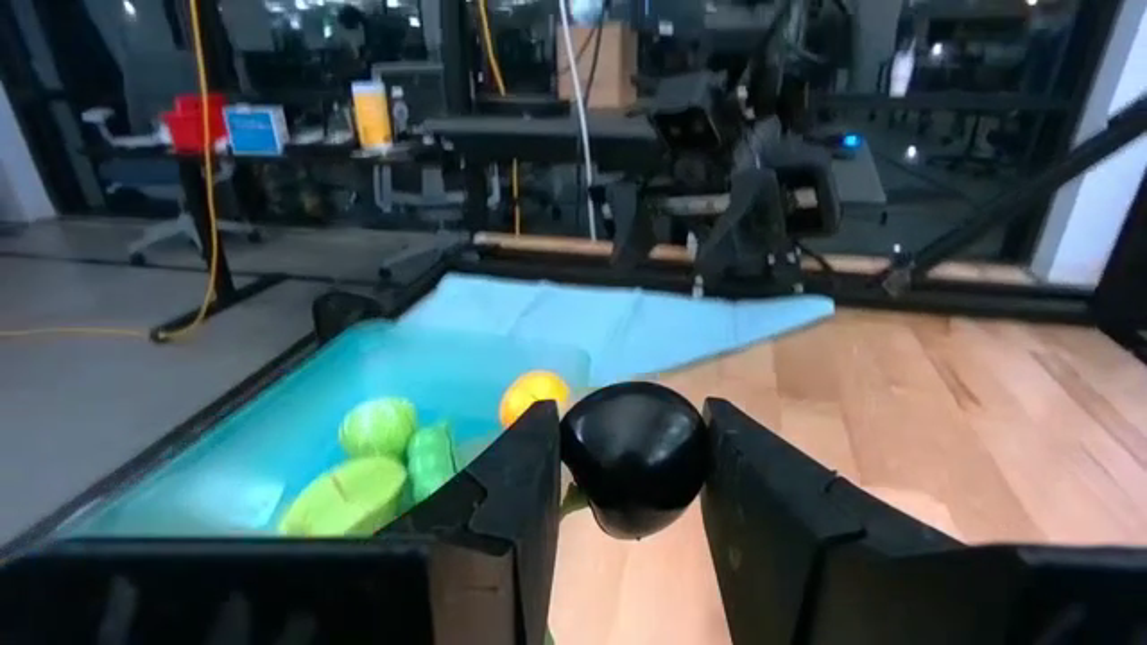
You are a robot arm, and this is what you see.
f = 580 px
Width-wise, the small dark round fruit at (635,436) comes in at 2.2cm.
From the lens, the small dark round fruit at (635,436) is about 8.9cm away.
